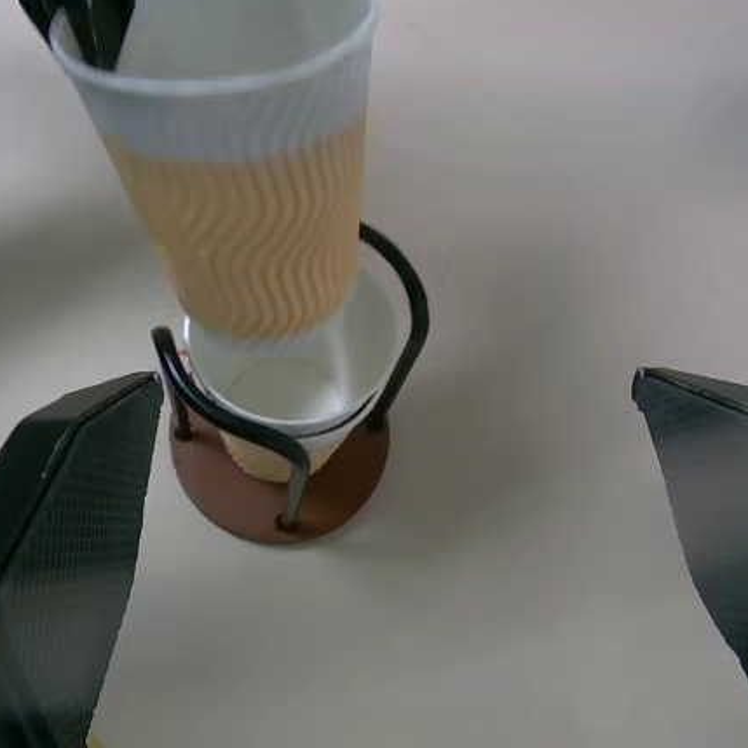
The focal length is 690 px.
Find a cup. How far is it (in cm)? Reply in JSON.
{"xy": [229, 112], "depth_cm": 13.9}
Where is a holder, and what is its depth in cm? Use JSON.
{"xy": [241, 503], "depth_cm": 30.8}
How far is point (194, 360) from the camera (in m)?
0.235
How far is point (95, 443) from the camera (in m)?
0.077
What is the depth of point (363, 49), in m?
0.150
